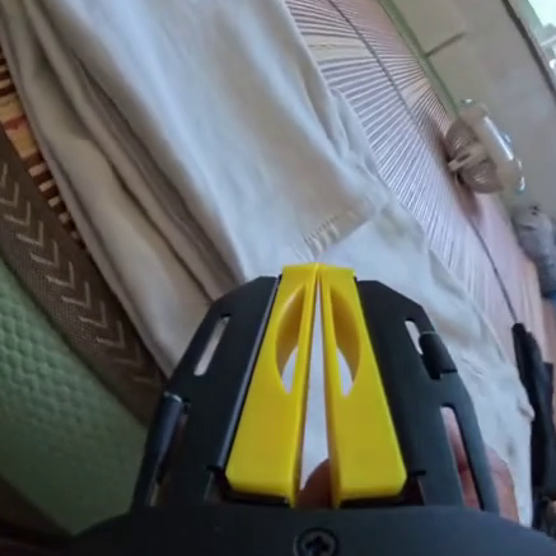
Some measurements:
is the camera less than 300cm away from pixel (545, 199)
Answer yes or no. Yes.
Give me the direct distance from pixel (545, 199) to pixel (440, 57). 1208mm or so.
